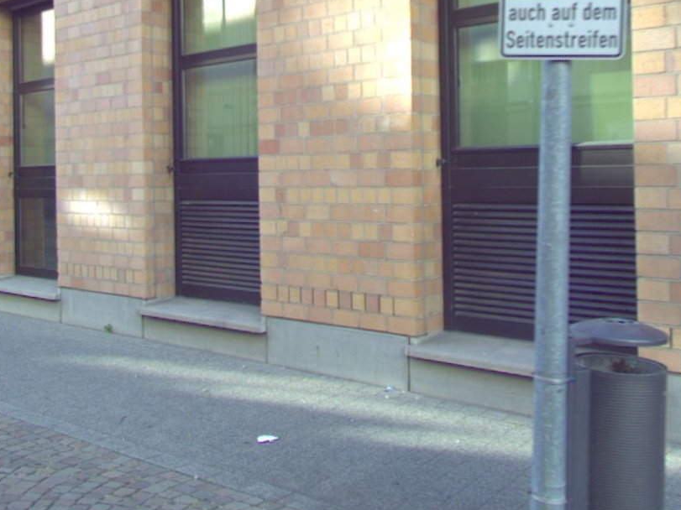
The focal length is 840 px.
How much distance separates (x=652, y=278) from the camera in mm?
4808

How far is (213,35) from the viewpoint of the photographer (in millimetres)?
7687

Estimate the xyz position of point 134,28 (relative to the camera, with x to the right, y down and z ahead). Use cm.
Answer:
(-192, -205, 754)

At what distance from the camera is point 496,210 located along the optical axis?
5.82 meters

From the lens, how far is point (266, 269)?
665 cm

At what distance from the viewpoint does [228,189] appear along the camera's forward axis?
24.0 ft

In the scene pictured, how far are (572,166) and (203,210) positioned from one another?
11.7ft

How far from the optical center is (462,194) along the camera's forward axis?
19.4ft

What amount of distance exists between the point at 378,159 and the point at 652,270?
198 cm

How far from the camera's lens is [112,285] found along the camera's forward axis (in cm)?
803

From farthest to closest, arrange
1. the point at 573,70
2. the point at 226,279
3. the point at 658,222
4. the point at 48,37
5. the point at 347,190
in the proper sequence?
the point at 48,37
the point at 226,279
the point at 347,190
the point at 573,70
the point at 658,222

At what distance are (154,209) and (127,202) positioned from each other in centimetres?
30

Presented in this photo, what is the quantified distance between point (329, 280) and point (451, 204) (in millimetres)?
1067

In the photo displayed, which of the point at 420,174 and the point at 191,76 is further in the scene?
the point at 191,76

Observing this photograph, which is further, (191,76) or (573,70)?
(191,76)

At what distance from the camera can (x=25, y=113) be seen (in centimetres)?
983

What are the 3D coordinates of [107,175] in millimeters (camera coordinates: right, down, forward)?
(-2250, -737, 7945)

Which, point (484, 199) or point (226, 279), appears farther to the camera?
point (226, 279)

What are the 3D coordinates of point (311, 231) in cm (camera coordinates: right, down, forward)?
(-23, -18, 634)

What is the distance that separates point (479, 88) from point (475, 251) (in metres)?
1.12

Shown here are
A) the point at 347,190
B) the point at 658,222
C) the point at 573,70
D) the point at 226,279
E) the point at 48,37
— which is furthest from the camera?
the point at 48,37

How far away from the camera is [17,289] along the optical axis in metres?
9.28

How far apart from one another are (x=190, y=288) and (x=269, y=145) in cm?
151
